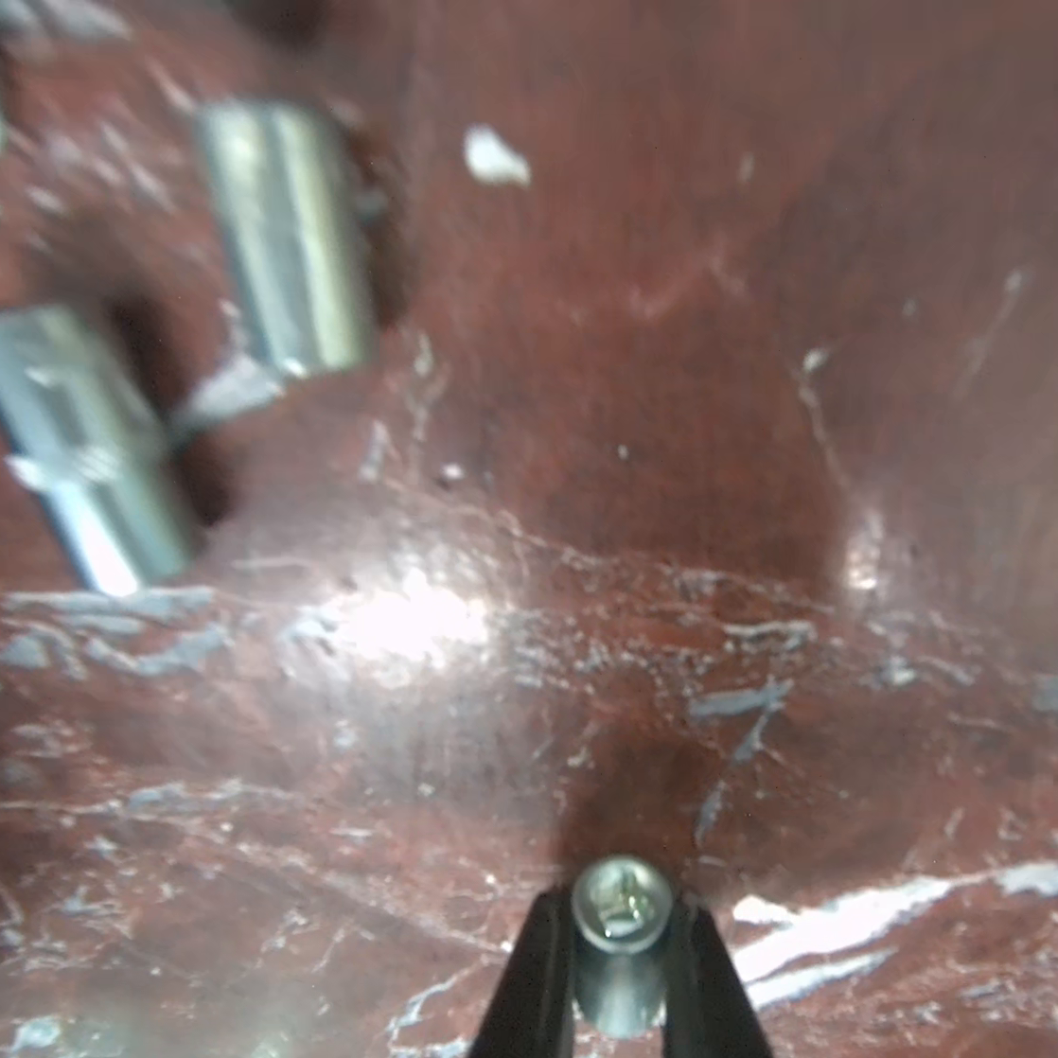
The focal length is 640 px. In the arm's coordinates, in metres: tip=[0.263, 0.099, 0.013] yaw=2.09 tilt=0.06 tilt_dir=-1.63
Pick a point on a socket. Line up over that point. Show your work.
Socket: pixel (619, 947)
Where the gripper would land: (618, 922)
Offset right in the picture: about 0.001 m
Offset up in the picture: about 0.003 m
Picture right, in the arm's axes = (cos(yaw), sin(yaw)) = (cos(2.09), sin(2.09)) = (-0.496, 0.868)
Picture up, in the arm's axes = (-sin(yaw), cos(yaw)) = (-0.868, -0.496)
Move = offset right * picture right + offset up * picture up = 0.001 * (-0.496, 0.868) + 0.003 * (-0.868, -0.496) = (-0.003, -0.001) m
New position = tip + move = (0.263, 0.099) + (-0.003, -0.001) = (0.260, 0.098) m
Length of the move = sqrt((-0.003)^2 + (-0.001)^2) = 0.003 m
Already lined up (within 0.02 m)? 0.003 < 0.02, so yes
